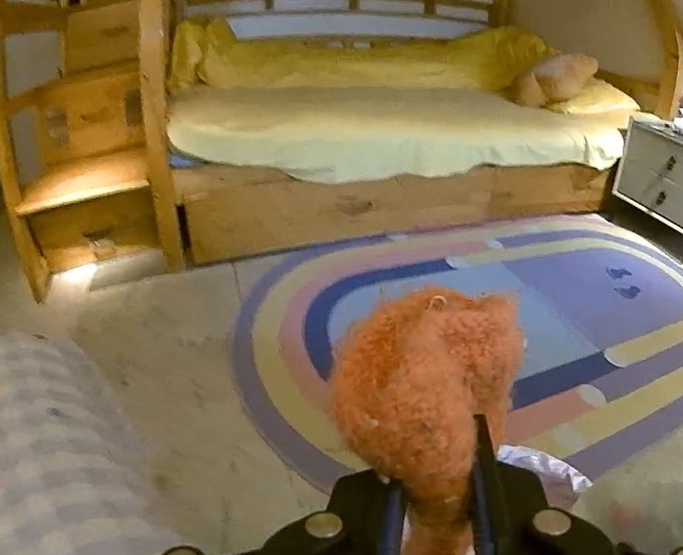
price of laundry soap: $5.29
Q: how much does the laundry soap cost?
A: the laundry soap costs $5.29.
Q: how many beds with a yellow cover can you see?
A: one
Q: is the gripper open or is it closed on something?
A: closed on something
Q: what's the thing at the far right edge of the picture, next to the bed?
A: a white nightstand with drawers
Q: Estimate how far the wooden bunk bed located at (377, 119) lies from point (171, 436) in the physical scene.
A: It's about 97.6 cm.
